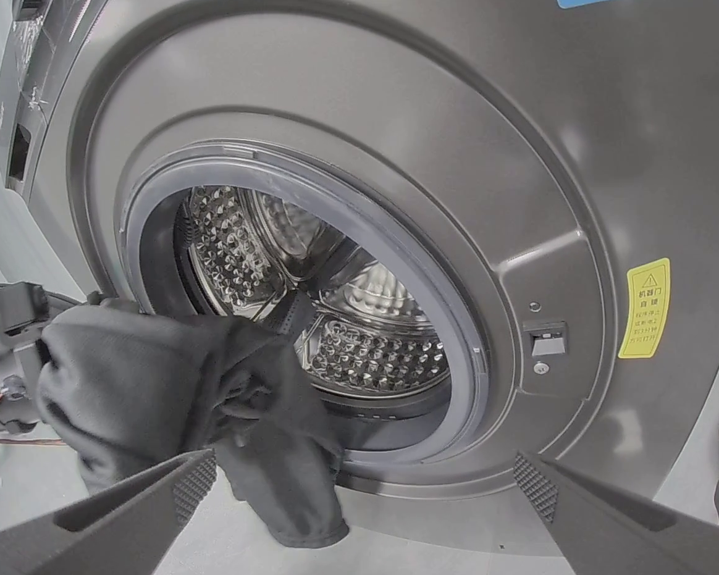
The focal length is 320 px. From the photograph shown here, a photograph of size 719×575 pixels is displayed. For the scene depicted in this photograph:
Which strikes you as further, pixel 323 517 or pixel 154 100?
pixel 323 517

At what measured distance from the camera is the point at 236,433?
0.727 ft

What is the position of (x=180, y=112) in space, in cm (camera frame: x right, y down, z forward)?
(-9.8, -9.7, 14.9)

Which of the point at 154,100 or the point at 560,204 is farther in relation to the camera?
the point at 154,100

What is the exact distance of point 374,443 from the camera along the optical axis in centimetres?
31.9

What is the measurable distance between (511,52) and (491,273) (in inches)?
3.67

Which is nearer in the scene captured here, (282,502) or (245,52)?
(245,52)

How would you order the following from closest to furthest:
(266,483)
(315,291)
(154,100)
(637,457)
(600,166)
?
(600,166) < (154,100) < (637,457) < (266,483) < (315,291)

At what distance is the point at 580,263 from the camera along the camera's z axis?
12.0cm

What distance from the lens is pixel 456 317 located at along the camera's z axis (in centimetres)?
16.2

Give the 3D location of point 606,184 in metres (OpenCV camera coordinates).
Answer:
(0.090, -0.038, 0.096)

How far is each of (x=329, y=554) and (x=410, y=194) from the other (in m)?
0.668

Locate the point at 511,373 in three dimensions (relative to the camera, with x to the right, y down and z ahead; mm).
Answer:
(89, 51, 175)

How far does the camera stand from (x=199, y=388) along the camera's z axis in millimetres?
164

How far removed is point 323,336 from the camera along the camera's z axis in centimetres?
60.4

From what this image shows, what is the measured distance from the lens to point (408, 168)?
0.129 m

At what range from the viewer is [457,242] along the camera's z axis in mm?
142

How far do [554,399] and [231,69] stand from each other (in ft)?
0.821

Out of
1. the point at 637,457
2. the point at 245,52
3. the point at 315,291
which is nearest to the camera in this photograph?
the point at 245,52

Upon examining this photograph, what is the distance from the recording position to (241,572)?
1.672 feet

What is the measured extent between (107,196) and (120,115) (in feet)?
0.290

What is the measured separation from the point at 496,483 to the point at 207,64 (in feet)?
1.212

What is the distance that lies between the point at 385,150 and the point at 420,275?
61 mm
